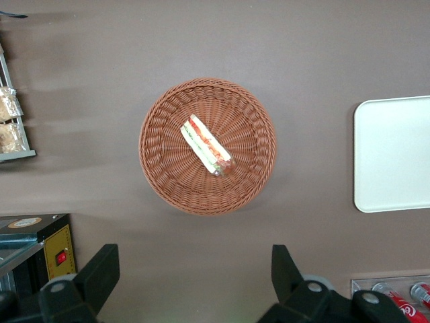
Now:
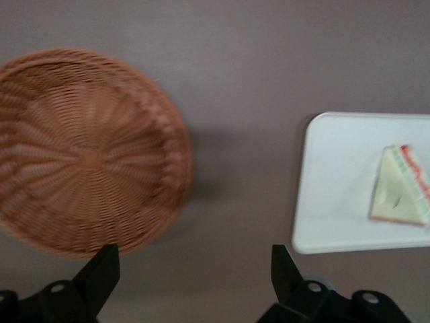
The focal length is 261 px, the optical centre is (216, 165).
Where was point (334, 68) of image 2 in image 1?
[369, 69]
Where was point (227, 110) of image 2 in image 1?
[294, 106]
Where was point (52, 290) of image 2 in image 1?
on the gripper
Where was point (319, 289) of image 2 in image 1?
on the gripper
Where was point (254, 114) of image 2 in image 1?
[314, 107]
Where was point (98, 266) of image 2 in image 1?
on the gripper
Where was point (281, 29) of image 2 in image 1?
[326, 48]
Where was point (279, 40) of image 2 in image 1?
[326, 55]
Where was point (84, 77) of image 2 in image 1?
[204, 95]
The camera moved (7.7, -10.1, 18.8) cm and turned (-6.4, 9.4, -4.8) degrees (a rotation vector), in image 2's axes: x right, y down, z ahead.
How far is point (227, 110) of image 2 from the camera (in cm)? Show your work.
In image 1: (294, 106)
Lens distortion: small
Corrected for the turn = (294, 106) rotated by (6.4, -9.4, 4.8) degrees = (257, 82)
Parallax in x = 257 - 227 = 30 px
Pixels from centre = 257 - 216 = 41 px
Depth = (focal length * move right - pixels from centre * move ahead) / parallax = (261 * 7.7 - 41 * 18.8) / 30 = (2009.7 - 770.8) / 30 = 1238.9 / 30 = 41.3 cm
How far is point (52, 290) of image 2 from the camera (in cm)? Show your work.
In image 1: it moves with the camera, so can't triangulate
Depth ≈ 10.2 cm
